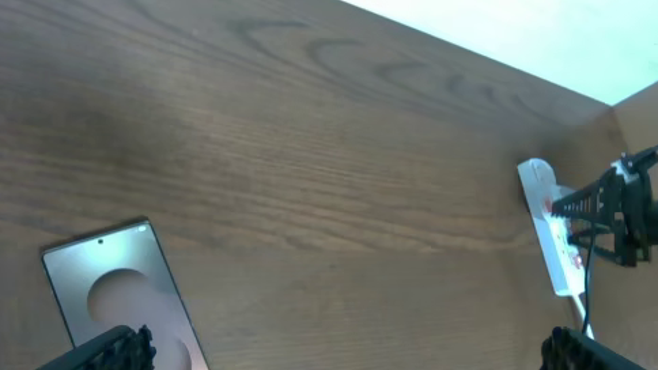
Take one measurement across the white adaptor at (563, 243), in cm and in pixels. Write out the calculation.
Physical span ≈ 23.0 cm
Opposite edges: (538, 159), (584, 312)
Span in the image = √((584 − 538)² + (312 − 159)²) = 160 px
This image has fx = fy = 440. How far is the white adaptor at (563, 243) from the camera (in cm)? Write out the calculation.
Depth = focal length × physical span ÷ span in the image = 440 × 23.0 ÷ 160 = 63.2 cm
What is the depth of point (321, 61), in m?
0.536
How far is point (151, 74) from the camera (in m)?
0.405
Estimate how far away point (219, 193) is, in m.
0.399
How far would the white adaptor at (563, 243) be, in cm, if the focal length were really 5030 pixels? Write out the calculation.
Depth = focal length × physical span ÷ span in the image = 5030 × 23.0 ÷ 160 = 723.1 cm
